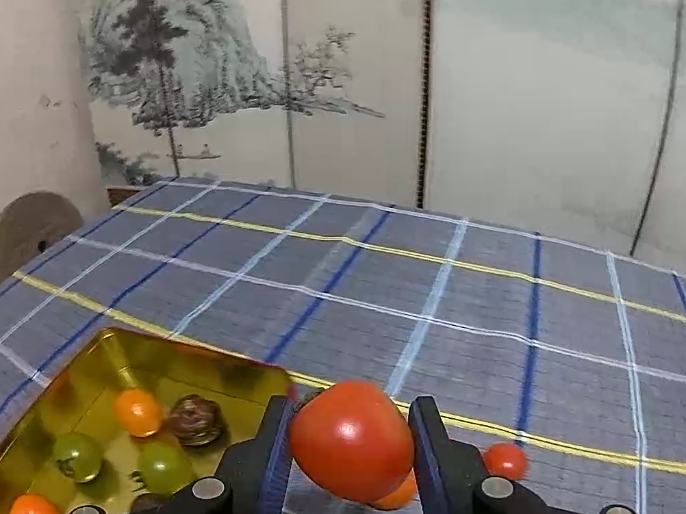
Operator: The gripper is over the green fruit at (77, 454) and must go to the red tomato at (351, 441). Which way across the image should it move, right or left?
Robot: Right
Operator: The arm must reach the red tomato at (351, 441), starting from the green fruit at (77, 454); which direction across the image is that, right or left?
Robot: Right
Operator: If you ran a tape measure from the lens to each object, which of the red tomato at (351, 441) or the green fruit at (77, 454) would give the larger reading?
Robot: The green fruit
